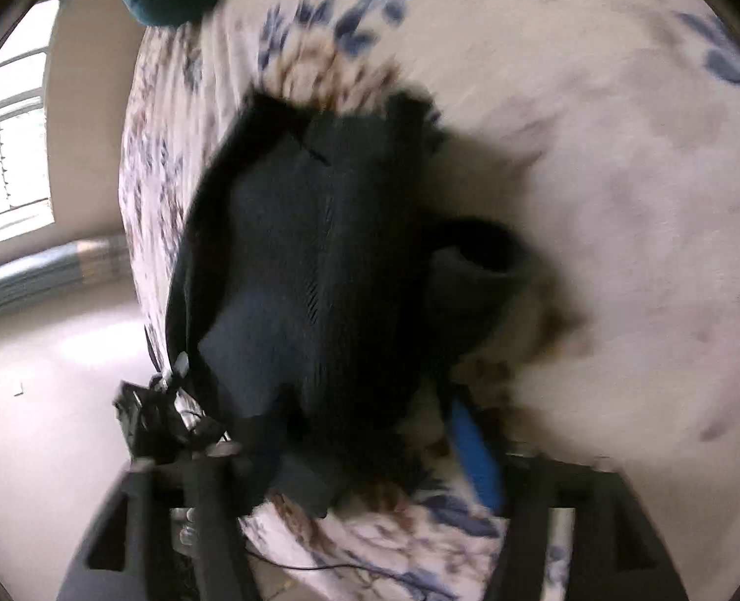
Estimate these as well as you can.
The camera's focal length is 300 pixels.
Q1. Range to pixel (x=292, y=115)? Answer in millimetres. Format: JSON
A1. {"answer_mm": 175}

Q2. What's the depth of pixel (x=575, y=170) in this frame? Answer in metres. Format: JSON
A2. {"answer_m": 0.094}

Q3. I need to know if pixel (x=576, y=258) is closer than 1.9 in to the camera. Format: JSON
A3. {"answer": false}

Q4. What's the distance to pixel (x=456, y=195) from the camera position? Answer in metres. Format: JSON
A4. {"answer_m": 0.130}

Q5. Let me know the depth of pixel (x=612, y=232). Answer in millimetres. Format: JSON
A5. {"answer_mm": 90}

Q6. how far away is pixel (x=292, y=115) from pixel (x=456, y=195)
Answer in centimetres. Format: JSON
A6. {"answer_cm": 13.0}

